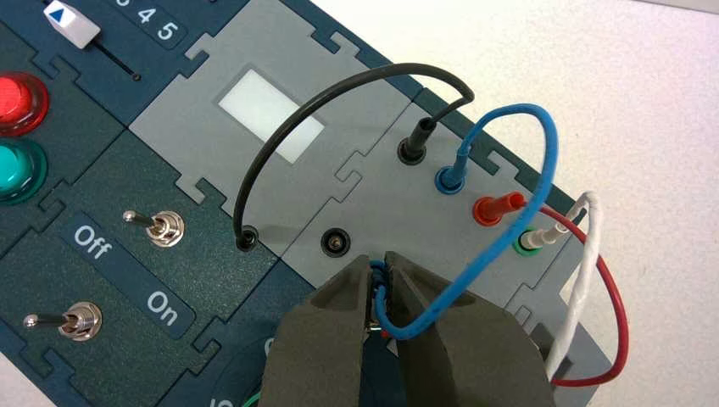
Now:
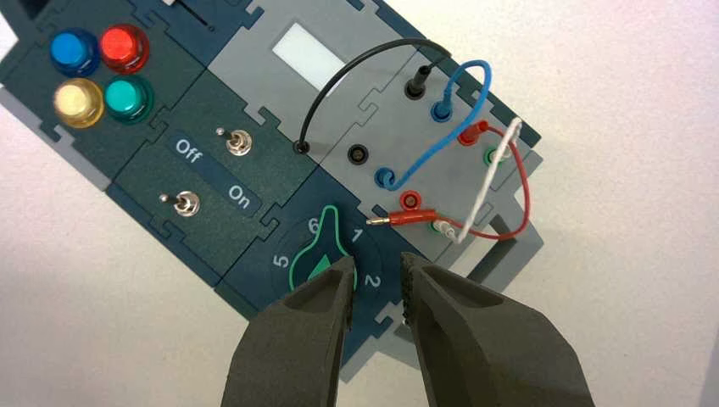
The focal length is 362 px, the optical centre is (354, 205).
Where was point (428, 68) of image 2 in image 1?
[432, 121]
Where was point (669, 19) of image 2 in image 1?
[691, 71]
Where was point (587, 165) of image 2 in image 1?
[625, 239]
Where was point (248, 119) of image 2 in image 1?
[180, 196]
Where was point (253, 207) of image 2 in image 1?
[182, 323]
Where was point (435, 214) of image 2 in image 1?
hidden
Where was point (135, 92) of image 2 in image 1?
[18, 161]
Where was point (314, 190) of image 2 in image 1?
[273, 296]
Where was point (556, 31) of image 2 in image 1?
[567, 84]
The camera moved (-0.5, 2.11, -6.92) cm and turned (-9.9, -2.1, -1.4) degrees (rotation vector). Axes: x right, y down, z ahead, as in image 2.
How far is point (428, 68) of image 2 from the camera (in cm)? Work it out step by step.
Match in image 1: (432, 121)
Lens distortion: small
With the camera's turn undone = (432, 121) rotated by (9.9, 2.1, 1.4) degrees = (454, 53)
Disparity in x = 454 - 428 = 26 px
Pixels from centre = 454 - 354 = 100 px
Depth = (focal length * move right - pixels from centre * move ahead) / disparity = (362 * (-0.5) - 100 * (-6.92)) / 26 = (-181 - (-692)) / 26 = 511 / 26 = 19.7 cm
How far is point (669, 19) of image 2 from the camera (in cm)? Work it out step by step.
Match in image 1: (691, 71)
Lens distortion: small
With the camera's turn undone = (691, 71) rotated by (9.9, 2.1, 1.4) degrees = (752, -3)
Disparity in x = 752 - 669 = 83 px
Pixels from centre = 752 - 354 = 398 px
Depth = (focal length * move right - pixels from centre * move ahead) / disparity = (362 * (-0.5) - 398 * (-6.92)) / 83 = (-181 - (-2754.16)) / 83 = 2573.16 / 83 = 31.0 cm
